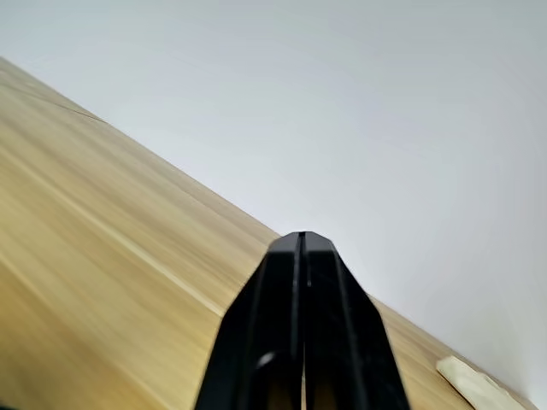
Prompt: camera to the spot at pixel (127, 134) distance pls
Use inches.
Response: 28.5 inches.

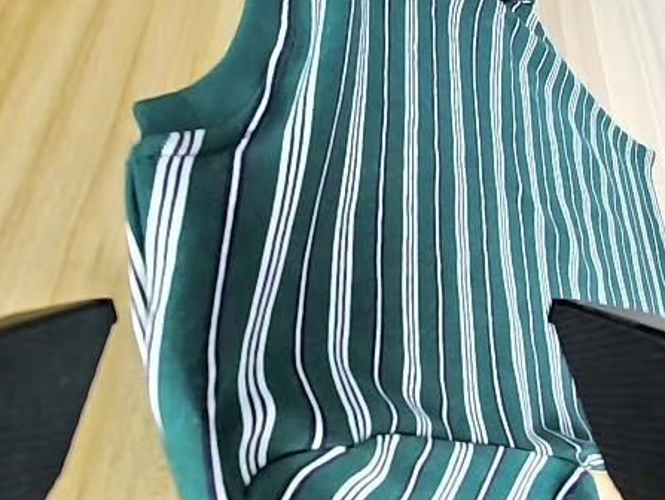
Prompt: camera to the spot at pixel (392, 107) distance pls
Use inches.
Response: 9.6 inches.

